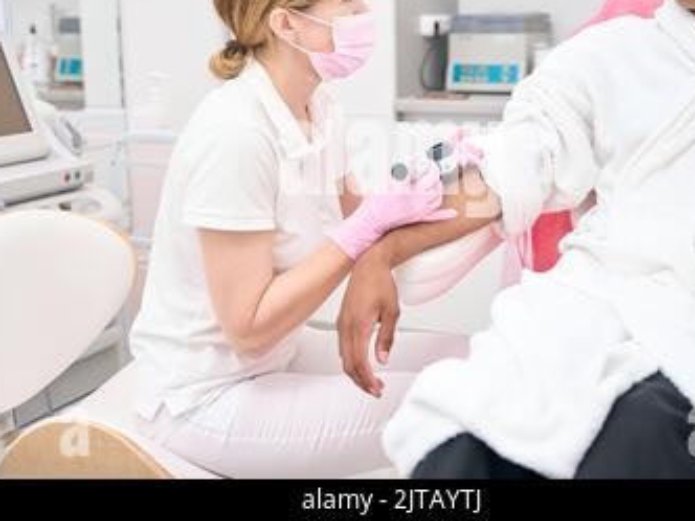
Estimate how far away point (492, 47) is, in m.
3.068
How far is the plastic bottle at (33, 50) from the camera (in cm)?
282.2
